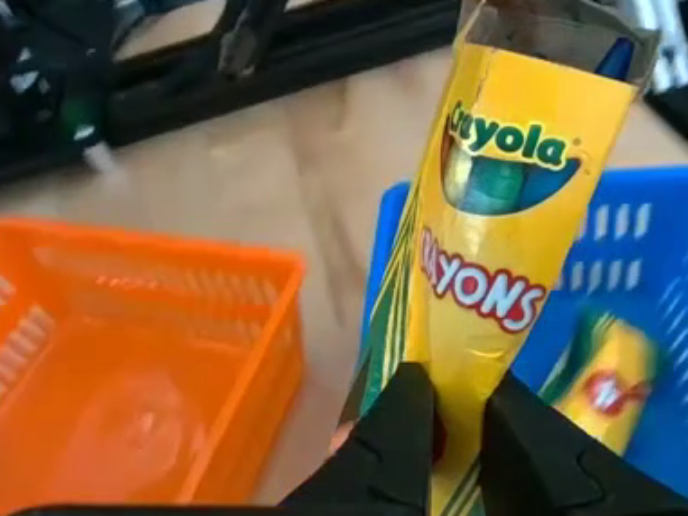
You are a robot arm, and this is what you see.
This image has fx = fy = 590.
I'd like the distance from the camera to the spot at (508, 20).
0.084 metres

From the viewpoint of this shot, is the spot at (575, 147) under 0.2 metres away? Yes or no?
yes

Need depth of the spot at (150, 127) from the camera.
0.379 metres

